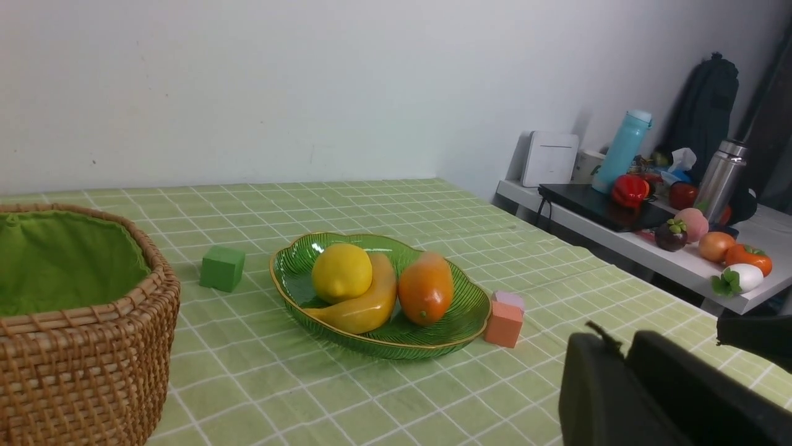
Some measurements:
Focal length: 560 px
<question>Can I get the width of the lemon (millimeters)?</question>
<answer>65</answer>
